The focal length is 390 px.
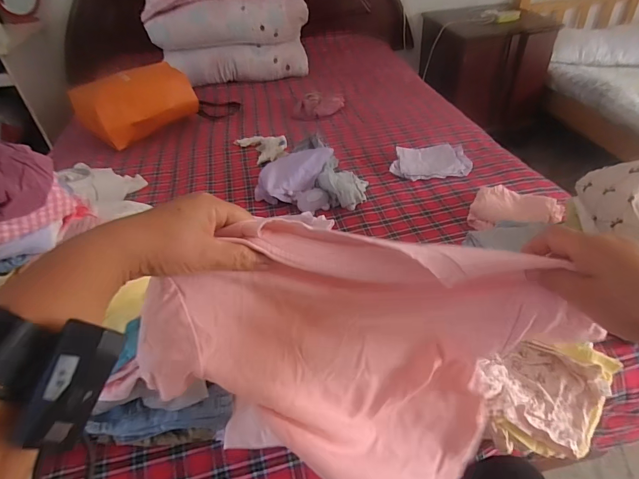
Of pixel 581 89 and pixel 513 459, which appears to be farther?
pixel 581 89

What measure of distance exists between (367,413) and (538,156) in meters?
2.031

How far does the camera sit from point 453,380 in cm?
42.8

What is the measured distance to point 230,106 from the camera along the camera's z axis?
5.087ft

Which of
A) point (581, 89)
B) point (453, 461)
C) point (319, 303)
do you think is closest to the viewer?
point (319, 303)

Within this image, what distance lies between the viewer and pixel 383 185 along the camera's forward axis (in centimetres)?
104.6

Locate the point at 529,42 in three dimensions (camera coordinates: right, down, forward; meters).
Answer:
(1.021, -0.961, 1.887)

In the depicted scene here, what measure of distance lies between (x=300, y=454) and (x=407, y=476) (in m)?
0.120

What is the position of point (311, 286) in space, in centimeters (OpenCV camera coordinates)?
(-0.7, 4.2, 35.6)

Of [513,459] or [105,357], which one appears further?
[513,459]

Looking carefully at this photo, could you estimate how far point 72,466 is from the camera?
0.534 m

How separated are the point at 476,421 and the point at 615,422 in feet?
1.204

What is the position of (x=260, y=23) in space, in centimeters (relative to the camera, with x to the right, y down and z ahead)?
(-25.3, -92.3, 168.1)

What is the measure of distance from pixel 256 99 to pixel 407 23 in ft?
3.858

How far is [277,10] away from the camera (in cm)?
167.1

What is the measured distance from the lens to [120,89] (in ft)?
4.033

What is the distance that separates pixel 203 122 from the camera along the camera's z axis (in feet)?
4.809

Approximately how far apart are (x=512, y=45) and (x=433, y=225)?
151.9 cm

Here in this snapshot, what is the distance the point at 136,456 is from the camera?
0.531m

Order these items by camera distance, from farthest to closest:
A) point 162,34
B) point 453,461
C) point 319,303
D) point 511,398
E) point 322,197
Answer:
point 162,34
point 322,197
point 511,398
point 453,461
point 319,303

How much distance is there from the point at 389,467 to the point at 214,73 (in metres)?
1.770

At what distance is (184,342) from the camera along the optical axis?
33.3 cm

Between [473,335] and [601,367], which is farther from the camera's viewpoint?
[601,367]
